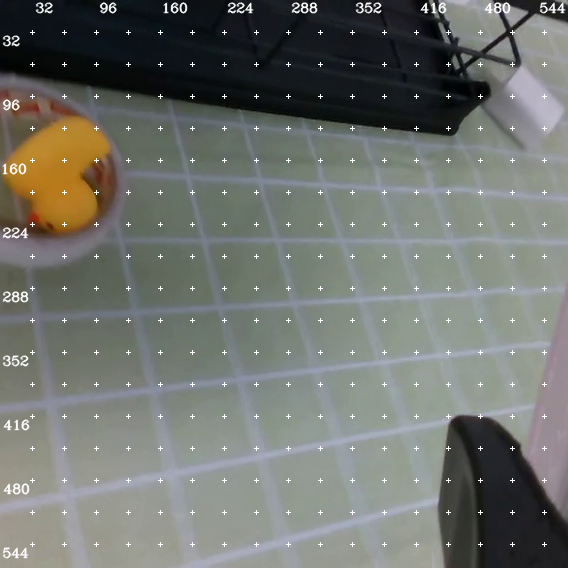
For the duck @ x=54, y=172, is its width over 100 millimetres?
no
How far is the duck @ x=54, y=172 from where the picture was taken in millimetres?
Close to 329 millimetres.
